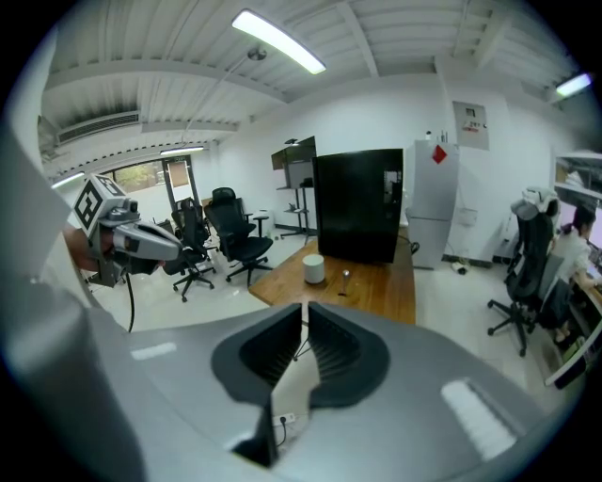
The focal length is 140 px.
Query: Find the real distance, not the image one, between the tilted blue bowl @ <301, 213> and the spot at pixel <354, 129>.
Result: I can't tell, because I don't see any tilted blue bowl.
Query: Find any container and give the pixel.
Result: <314, 267>
